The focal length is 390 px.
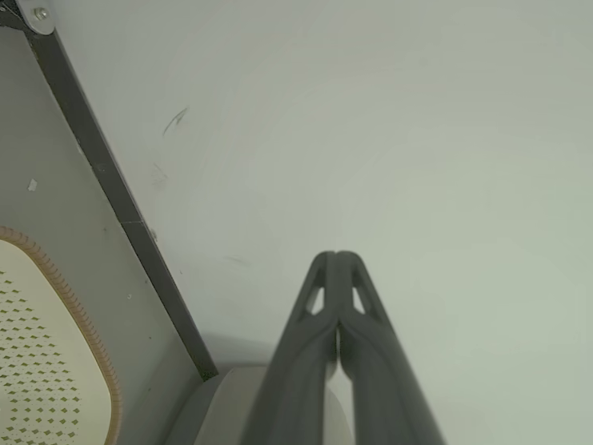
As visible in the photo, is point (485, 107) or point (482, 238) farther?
point (482, 238)

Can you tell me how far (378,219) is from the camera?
587 millimetres

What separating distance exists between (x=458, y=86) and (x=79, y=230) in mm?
563

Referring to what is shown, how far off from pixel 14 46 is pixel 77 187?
198 mm

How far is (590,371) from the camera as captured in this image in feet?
2.127

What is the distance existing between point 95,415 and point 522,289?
0.601 meters

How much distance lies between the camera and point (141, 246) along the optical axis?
71.0 centimetres

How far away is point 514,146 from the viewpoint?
0.481 meters

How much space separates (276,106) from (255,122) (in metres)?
0.039

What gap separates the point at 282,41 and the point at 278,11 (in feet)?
0.109

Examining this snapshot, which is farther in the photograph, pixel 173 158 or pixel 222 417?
pixel 222 417

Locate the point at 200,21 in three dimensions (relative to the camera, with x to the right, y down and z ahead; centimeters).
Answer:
(-11.7, -24.7, 49.1)

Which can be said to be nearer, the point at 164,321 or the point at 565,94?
the point at 565,94

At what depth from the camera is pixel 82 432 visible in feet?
1.480

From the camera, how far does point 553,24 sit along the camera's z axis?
0.398 m

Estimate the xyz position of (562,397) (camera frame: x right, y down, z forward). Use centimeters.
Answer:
(50.1, 33.2, 69.3)

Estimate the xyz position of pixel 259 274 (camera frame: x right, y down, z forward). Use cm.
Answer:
(-6.1, 9.0, 69.5)

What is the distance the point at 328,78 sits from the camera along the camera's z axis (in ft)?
1.617

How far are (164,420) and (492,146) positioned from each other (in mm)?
728

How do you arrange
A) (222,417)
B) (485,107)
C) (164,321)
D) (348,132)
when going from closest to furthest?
1. (485,107)
2. (348,132)
3. (222,417)
4. (164,321)

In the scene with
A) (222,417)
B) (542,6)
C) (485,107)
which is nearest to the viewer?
(542,6)

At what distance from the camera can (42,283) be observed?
0.402 meters

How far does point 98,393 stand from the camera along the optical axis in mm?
460
